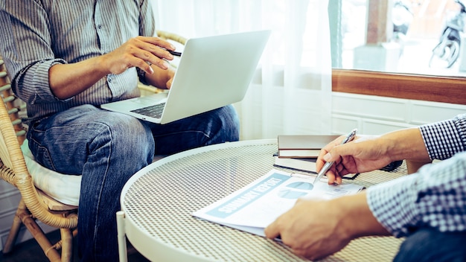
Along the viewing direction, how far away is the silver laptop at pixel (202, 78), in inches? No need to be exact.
56 in.
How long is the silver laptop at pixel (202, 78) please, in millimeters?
378 mm.
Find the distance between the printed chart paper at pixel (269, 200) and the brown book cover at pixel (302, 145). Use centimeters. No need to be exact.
24 cm.
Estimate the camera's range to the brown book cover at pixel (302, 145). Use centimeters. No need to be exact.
142 cm.
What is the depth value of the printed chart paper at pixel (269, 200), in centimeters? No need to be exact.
121 cm.
